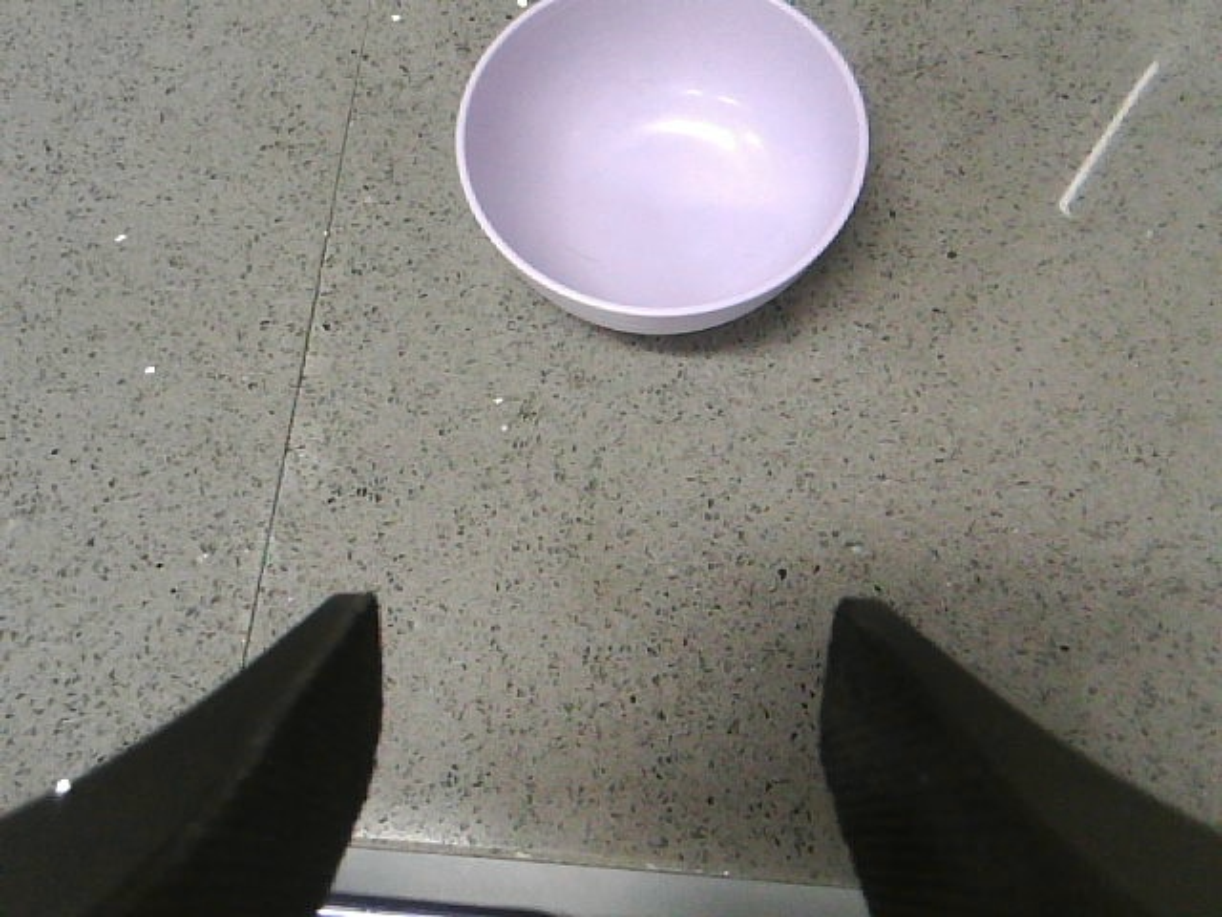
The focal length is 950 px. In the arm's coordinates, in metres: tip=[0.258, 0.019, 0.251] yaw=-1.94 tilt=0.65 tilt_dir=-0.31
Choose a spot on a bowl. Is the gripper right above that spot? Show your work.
Bowl: at (663, 153)
Spot straight below the gripper: (624, 689)
Gap right in the image ≈ 0.013 m
Gap up in the image ≈ 0.197 m
Image right, in the arm's axes = (cos(yaw), sin(yaw)) = (cos(-1.94), sin(-1.94)) = (-0.361, -0.933)
Image up, in the arm's axes = (-sin(yaw), cos(yaw)) = (0.933, -0.361)
Move = gap right × image right + gap up × image up = 0.013 × (-0.361, -0.933) + 0.197 × (0.933, -0.361) = (0.179, -0.083) m
Goal = tip + move = (0.258, 0.019) + (0.179, -0.083) = (0.437, -0.064) m
Length of the move = √(0.179² + (-0.083)²) = 0.197 m
Lined up (within 0.02 m)? 0.197 ≥ 0.02, so no
